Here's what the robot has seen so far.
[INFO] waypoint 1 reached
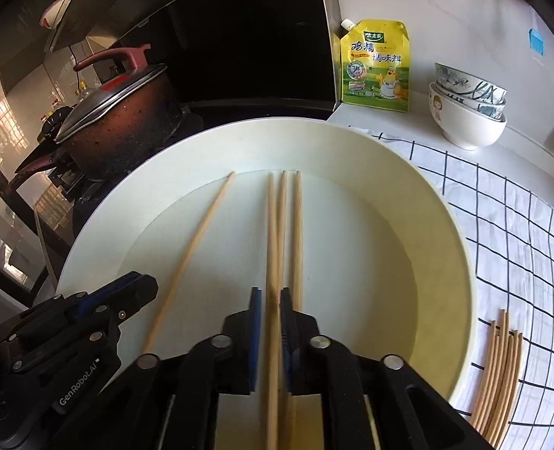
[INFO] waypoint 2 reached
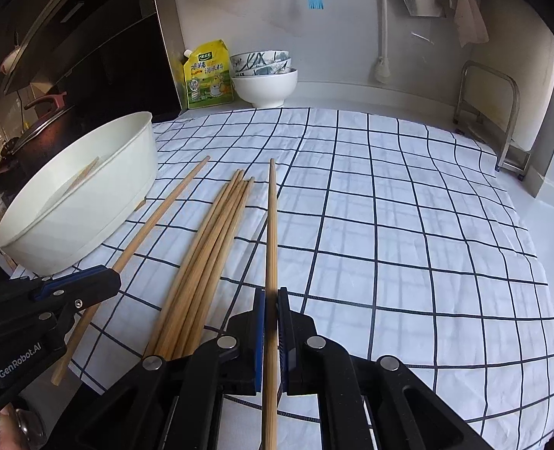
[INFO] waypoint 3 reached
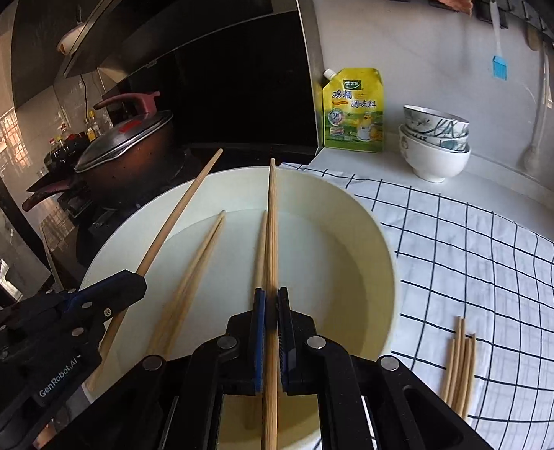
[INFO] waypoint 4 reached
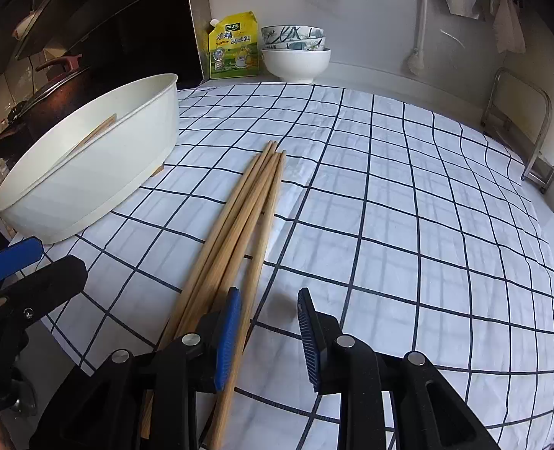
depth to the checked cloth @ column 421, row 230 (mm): 160
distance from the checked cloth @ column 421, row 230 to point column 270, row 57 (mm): 384
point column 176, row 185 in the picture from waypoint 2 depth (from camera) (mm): 262
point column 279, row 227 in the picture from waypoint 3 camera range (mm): 270
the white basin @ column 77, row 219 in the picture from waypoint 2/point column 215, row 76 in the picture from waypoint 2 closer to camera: white basin @ column 77, row 219 in the picture from waypoint 2
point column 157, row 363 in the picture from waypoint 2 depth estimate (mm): 58
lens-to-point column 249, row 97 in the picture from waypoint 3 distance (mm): 443
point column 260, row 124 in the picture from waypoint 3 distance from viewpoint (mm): 478
